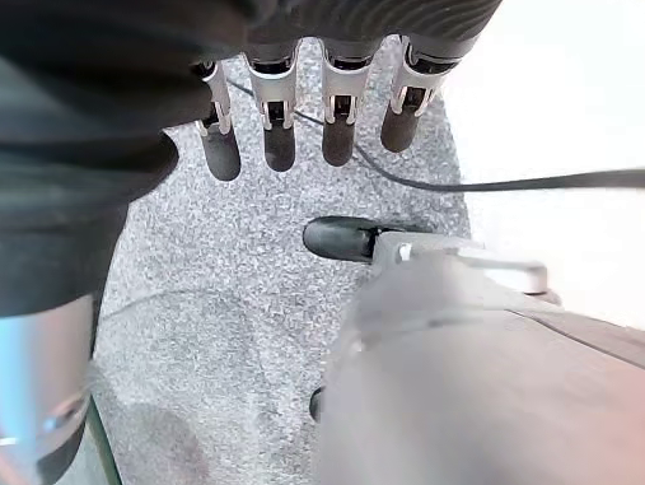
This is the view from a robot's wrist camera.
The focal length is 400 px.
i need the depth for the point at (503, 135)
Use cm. Approximately 63 cm
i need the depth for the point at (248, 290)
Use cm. Approximately 66 cm
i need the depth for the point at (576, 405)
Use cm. Approximately 11 cm
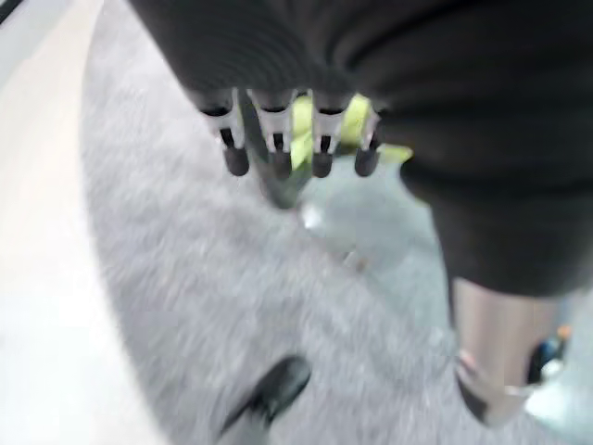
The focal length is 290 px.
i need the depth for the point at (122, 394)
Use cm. Approximately 55 cm
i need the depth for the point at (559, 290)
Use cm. Approximately 5 cm
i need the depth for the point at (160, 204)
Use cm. Approximately 67 cm
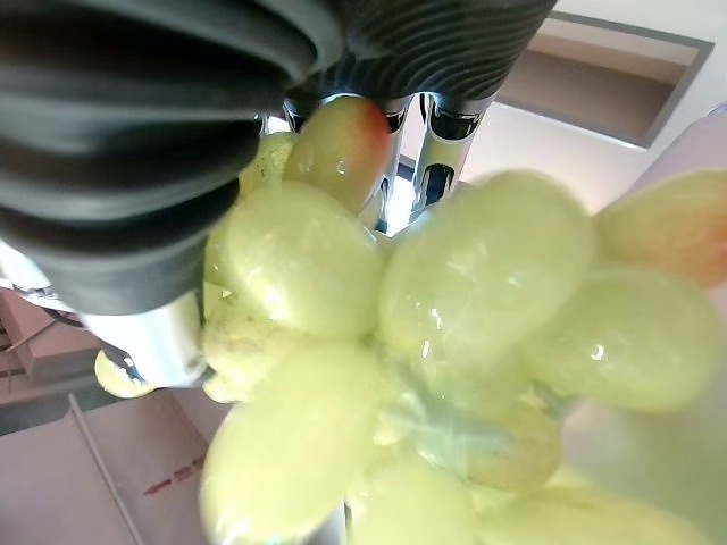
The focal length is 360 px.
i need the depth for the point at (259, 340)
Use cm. Approximately 6 cm
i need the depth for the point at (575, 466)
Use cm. Approximately 9 cm
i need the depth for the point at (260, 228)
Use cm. Approximately 6 cm
